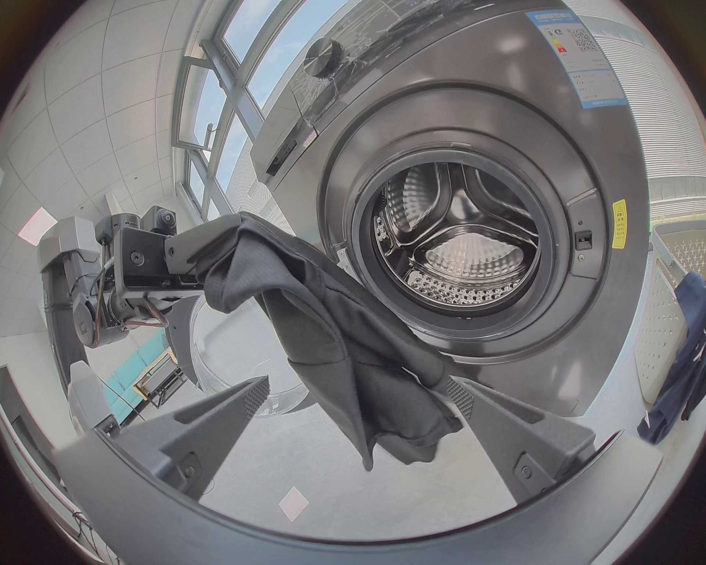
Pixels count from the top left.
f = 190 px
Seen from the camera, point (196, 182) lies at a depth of 2447 mm.
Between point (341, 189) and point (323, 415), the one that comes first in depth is point (341, 189).
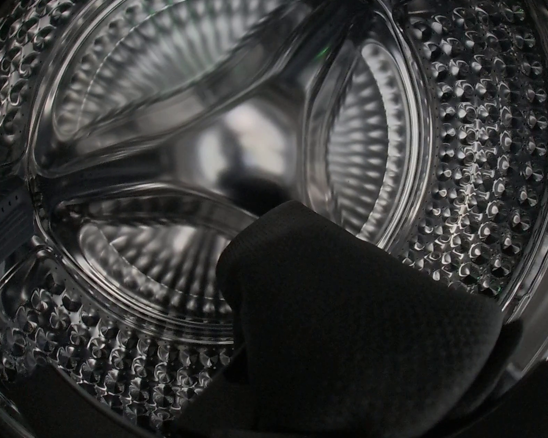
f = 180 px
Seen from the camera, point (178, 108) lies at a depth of 112 mm.
